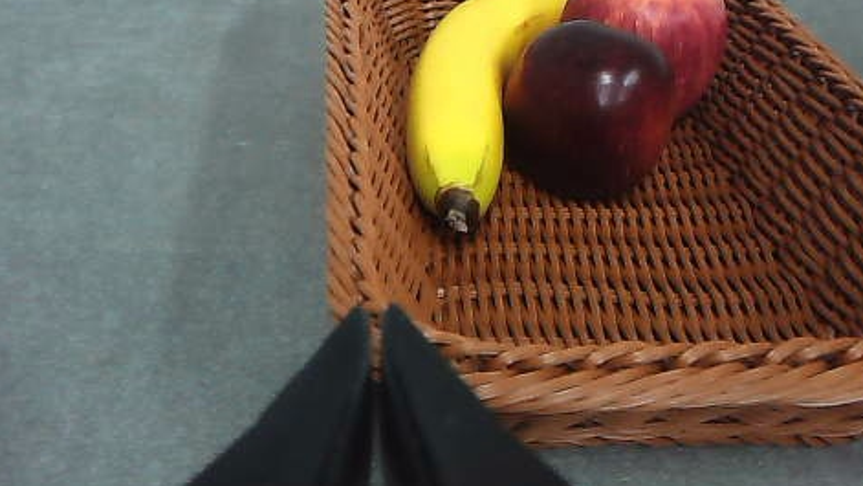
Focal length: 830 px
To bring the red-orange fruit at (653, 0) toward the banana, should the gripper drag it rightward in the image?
No
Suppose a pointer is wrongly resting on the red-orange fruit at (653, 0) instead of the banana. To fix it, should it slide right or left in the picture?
Left
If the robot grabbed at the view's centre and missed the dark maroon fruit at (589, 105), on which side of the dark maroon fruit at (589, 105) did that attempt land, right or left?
Left
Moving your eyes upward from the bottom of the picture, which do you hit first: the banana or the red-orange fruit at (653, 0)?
The banana
